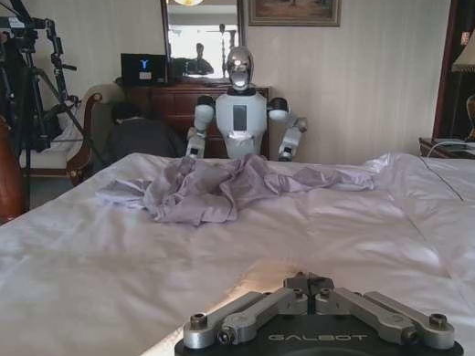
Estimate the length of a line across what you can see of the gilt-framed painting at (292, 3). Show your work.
True span ~ 80.0 cm
Opposite edges: (248, 3), (340, 3)
Apparent span = 340 - 248 = 92 px
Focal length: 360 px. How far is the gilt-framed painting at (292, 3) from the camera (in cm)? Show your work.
Depth = focal length * true span / apparent span = 360 * 80.0 / 92 = 313.0 cm
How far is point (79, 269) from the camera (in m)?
0.66
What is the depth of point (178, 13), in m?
3.07
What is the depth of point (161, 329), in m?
0.54
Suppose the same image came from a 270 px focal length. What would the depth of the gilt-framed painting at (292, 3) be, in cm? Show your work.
Depth = focal length * true span / apparent span = 270 * 80.0 / 92 = 234.8 cm
